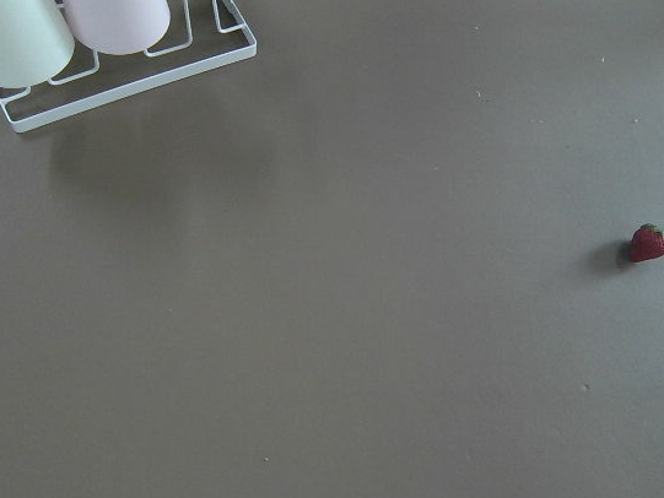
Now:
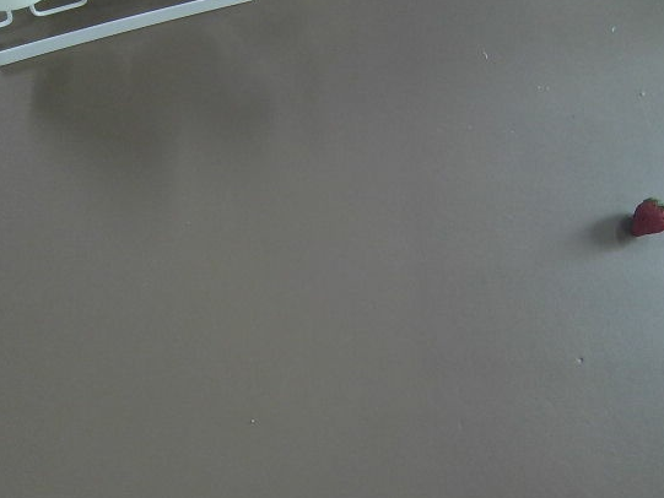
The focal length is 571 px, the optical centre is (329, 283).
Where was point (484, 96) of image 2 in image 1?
[478, 133]
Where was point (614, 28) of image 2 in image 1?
[604, 60]
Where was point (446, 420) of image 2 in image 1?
[454, 451]
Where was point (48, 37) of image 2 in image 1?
[64, 104]
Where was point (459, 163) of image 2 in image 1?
[457, 200]
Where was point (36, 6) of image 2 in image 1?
[53, 78]
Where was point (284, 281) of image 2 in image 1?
[292, 323]
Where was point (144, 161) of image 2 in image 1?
[156, 214]
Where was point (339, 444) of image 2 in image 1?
[350, 480]
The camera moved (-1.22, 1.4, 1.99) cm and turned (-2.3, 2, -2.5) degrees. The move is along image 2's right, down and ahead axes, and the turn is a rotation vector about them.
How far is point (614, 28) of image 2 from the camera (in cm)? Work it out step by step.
Match in image 1: (604, 60)
Lens distortion: small
Corrected for the turn = (604, 60) rotated by (2.3, -2, 2.5) degrees = (594, 49)
Shift in y = 49 − 28 = 21 px
Pixels from centre = 49 − 283 = -234 px
Depth = (focal length × move down − pixels from centre × move ahead) ÷ shift = (571 × 1.4 − (-234) × 1.99) ÷ 21 = (799.4 − (-465.66)) ÷ 21 = 1265.06 ÷ 21 = 60.2 cm
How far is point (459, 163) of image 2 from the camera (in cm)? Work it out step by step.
Match in image 1: (457, 200)
Lens distortion: small
Corrected for the turn = (457, 200) rotated by (2.3, -2, 2.5) degrees = (441, 182)
Shift in y = 182 − 163 = 19 px
Pixels from centre = 182 − 283 = -101 px
Depth = (focal length × move down − pixels from centre × move ahead) ÷ shift = (571 × 1.4 − (-101) × 1.99) ÷ 19 = (799.4 − (-200.99)) ÷ 19 = 1000.39 ÷ 19 = 52.7 cm
